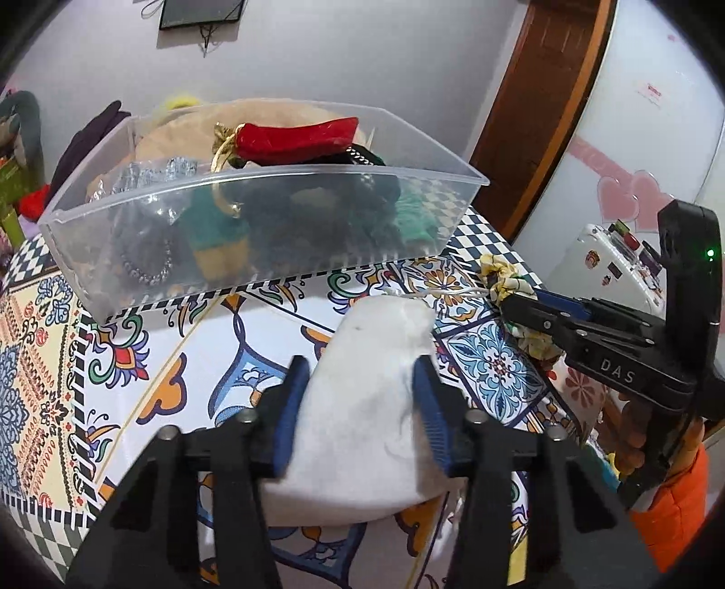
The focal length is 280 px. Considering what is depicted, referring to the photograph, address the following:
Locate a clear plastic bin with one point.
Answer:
(254,227)

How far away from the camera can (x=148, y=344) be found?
113 millimetres

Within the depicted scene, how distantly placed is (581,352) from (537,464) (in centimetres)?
7.4

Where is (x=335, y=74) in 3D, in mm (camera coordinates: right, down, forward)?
(-152, -1229, 1208)

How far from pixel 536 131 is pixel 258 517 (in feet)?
7.353

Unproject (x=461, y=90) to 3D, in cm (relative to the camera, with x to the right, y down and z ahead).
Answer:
(74.0, -151.6, 159.2)

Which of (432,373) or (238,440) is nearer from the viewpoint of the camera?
(238,440)

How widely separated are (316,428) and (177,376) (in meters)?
0.077

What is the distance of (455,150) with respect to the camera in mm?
2059

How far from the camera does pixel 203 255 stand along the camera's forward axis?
0.395 ft

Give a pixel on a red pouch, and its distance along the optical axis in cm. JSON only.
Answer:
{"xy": [295, 138], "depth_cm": 11.4}

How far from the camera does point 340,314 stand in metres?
0.157

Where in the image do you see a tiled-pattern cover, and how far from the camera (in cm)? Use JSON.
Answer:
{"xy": [136, 345], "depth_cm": 11.0}

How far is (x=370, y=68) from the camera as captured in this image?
1.251 m

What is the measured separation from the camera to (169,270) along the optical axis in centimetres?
11.6

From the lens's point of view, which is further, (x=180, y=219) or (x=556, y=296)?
(x=556, y=296)

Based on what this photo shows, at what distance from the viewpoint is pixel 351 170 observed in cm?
12.0

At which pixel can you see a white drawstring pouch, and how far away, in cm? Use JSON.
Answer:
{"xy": [367, 408], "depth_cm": 9.9}

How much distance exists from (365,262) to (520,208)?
133.9 centimetres

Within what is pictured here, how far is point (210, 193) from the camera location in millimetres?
97

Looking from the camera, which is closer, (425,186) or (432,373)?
(432,373)
